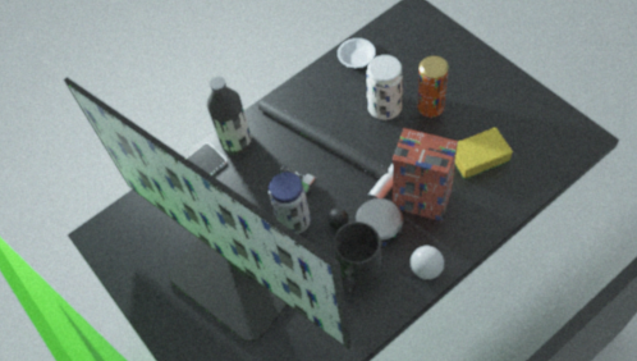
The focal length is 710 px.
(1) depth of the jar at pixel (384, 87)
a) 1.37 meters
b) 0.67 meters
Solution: a)
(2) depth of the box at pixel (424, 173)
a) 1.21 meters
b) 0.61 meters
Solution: a)
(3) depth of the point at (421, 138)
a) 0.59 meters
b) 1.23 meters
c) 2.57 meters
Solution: b)
